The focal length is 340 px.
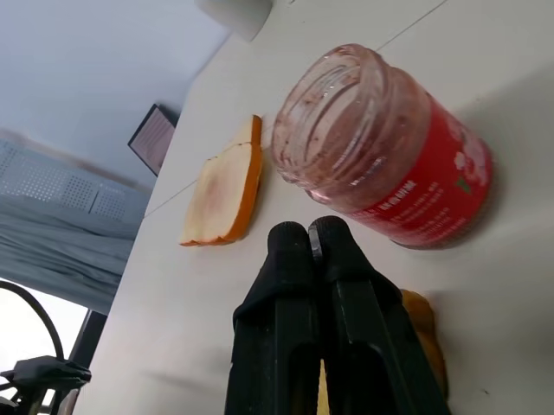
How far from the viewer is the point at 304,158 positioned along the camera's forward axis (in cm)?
12.3

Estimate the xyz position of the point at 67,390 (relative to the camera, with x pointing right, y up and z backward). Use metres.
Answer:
(-0.122, -0.109, -0.203)

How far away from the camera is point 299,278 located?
0.067 m

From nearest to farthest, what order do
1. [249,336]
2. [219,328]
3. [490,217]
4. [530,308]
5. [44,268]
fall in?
[249,336] < [530,308] < [490,217] < [219,328] < [44,268]

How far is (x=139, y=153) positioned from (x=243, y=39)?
30.92 inches

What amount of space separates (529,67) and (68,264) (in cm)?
154.7

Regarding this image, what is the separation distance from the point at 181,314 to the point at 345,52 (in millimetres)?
317

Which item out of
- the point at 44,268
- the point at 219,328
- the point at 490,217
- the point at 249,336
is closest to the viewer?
the point at 249,336

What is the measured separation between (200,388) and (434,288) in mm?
211

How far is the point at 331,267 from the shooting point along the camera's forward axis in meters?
0.072

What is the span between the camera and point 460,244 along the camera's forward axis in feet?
0.473

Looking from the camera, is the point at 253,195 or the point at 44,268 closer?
the point at 253,195

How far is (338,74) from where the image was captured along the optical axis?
0.128 m

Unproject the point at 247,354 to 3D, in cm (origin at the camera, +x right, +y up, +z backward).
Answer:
(-0.4, -2.6, -6.0)

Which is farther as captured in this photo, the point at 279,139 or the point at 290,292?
the point at 279,139

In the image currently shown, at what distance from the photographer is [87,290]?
4.541 feet

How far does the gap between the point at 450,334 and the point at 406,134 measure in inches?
3.20

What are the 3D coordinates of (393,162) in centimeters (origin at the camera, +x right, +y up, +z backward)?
(3.9, 1.5, -11.0)

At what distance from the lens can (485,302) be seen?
0.419 ft

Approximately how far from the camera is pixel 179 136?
0.731 metres

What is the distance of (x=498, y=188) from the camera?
5.51 inches

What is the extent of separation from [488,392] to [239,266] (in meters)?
0.207

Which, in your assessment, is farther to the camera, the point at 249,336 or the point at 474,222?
the point at 474,222
